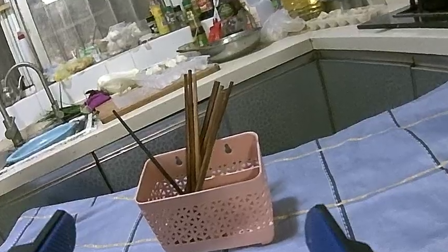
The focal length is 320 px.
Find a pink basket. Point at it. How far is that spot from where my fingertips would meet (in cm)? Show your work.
Where the fingertips would meet: pixel (192, 215), depth ≈ 12.9 cm
Pink basket: pixel (232, 213), depth ≈ 37.2 cm
Forward = object depth - fingertip depth = 37.2 - 12.9 = 24.3 cm
Right of the fingertips ≈ 5.0 cm
Down from the fingertips ≈ 6.7 cm
Straight-line distance = √(forward² + right² + down²) = √(24.3² + 5.0² + 6.7²) = 25.7 cm
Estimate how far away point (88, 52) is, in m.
1.366
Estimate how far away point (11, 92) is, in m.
1.228
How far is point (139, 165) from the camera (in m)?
0.869
